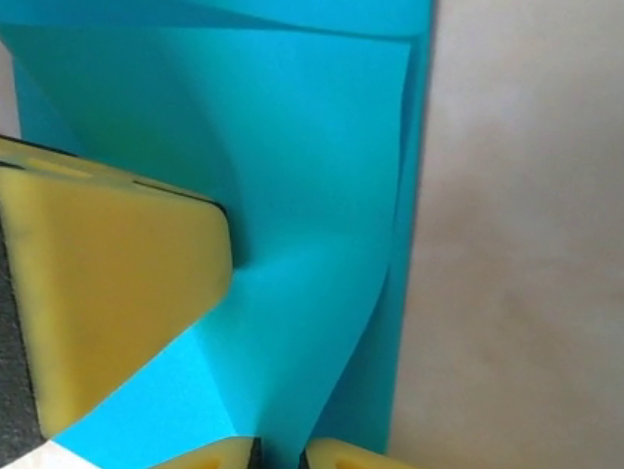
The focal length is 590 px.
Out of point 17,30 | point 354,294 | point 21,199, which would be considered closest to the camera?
point 21,199

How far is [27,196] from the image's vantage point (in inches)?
2.53

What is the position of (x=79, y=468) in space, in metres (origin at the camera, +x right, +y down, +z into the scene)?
(-0.066, 0.066, 0.159)

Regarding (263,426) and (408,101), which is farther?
(263,426)

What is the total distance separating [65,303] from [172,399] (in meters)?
0.059

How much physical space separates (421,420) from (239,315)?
3.6cm

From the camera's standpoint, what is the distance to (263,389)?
104mm

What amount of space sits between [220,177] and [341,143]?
0.025 metres

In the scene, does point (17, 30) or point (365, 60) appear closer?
point (365, 60)

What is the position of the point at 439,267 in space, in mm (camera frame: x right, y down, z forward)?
(17, 5, 82)

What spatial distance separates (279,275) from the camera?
0.096m

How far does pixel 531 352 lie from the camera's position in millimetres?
77

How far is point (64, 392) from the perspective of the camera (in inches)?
2.82

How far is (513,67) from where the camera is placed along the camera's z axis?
2.75 inches

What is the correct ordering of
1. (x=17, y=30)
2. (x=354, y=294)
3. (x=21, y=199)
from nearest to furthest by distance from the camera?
(x=21, y=199)
(x=354, y=294)
(x=17, y=30)

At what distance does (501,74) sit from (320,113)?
0.083 feet

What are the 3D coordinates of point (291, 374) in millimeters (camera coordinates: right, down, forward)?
(-4, 24, 99)

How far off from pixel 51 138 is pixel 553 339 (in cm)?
10.6

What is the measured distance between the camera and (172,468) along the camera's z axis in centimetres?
7.7

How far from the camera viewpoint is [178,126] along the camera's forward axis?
0.101m

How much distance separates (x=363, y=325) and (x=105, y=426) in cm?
8.5

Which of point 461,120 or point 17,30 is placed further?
point 17,30

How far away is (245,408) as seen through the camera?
0.107 meters
